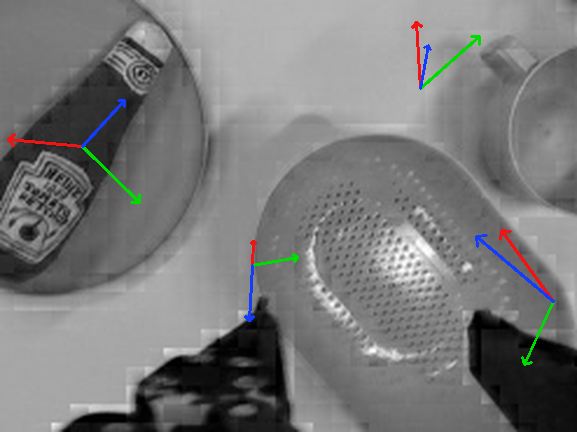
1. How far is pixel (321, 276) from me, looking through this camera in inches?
22.2 in
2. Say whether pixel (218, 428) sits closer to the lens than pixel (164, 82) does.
yes
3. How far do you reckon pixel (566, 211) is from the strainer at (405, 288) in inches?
5.2 in
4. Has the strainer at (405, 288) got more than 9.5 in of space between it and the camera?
yes
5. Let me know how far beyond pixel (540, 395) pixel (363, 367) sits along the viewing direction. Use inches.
16.1 in
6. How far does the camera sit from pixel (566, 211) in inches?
22.1 in
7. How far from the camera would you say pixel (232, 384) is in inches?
4.8 in
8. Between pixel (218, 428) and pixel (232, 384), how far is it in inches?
0.7 in
